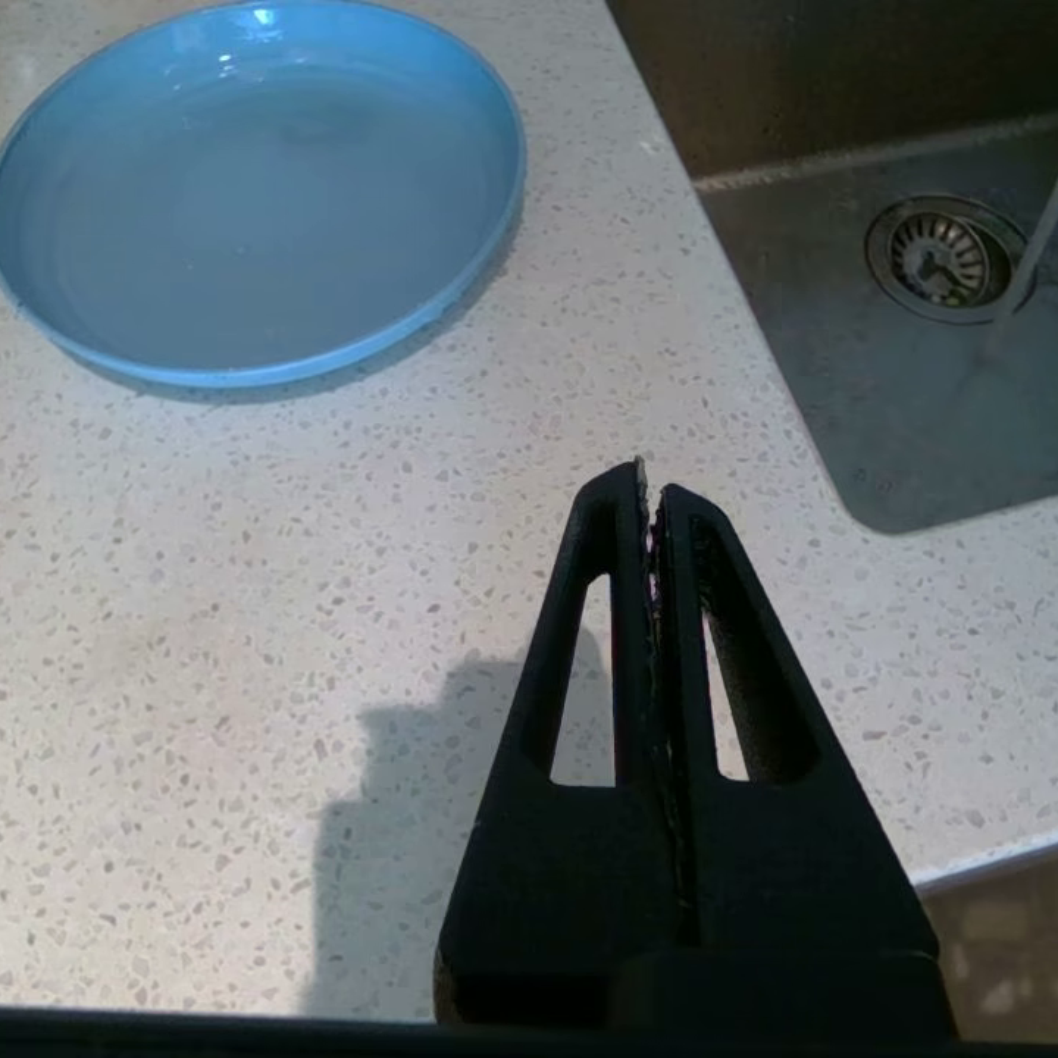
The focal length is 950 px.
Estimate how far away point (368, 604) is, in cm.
30.6
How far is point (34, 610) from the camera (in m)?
0.308
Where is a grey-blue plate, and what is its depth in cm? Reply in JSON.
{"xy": [256, 178], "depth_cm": 37.9}
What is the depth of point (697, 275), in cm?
36.4
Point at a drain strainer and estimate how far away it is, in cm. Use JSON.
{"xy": [941, 244], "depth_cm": 65.2}
